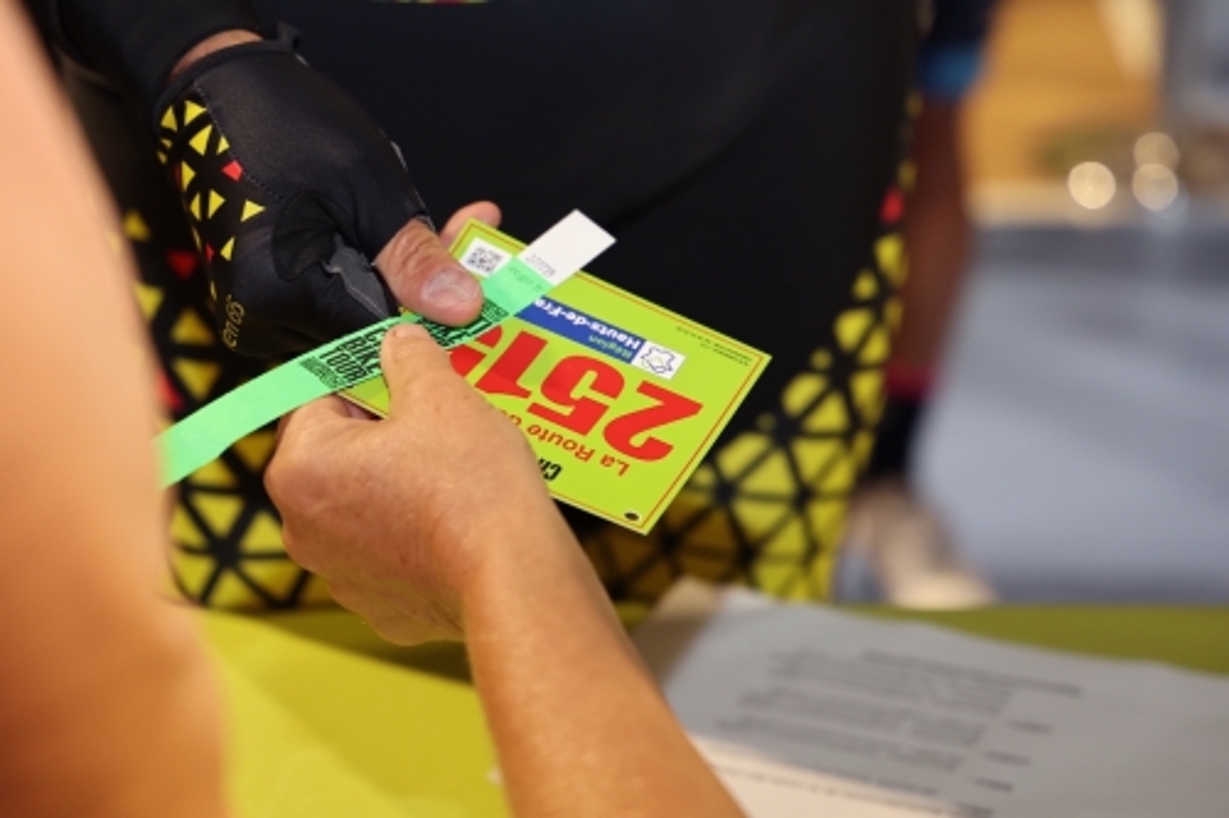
Query: Do you know how wide the black cycling glove is? Give it in millimeters.
Result: 86 millimetres.
Query: So how far away from us is the black cycling glove in this picture? Give it in millimeters.
Result: 899 millimetres.
